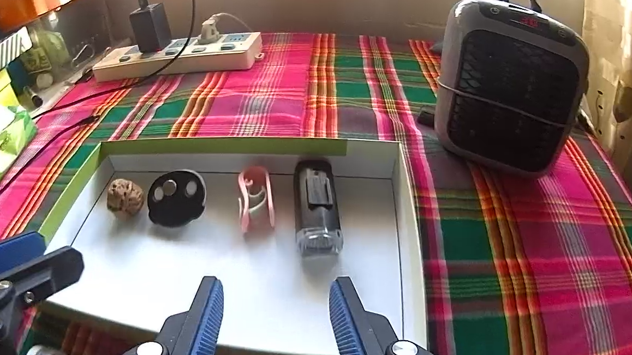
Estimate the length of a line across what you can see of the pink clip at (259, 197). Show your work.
True span ≈ 2.2 cm
Edges: (239, 201), (272, 196)
Span in the image = sqrt((272 - 239)^2 + (201 - 196)^2) = 33 px
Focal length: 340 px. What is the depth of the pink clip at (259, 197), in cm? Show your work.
Distance from the camera = focal length * true span / span in the image = 340 * 2.2 / 33 = 22.7 cm
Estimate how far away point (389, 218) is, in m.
0.217
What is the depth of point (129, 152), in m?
0.264
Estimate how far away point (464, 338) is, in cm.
15.7
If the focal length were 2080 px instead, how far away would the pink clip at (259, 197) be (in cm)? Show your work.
Distance from the camera = focal length * true span / span in the image = 2080 * 2.2 / 33 = 138.7 cm
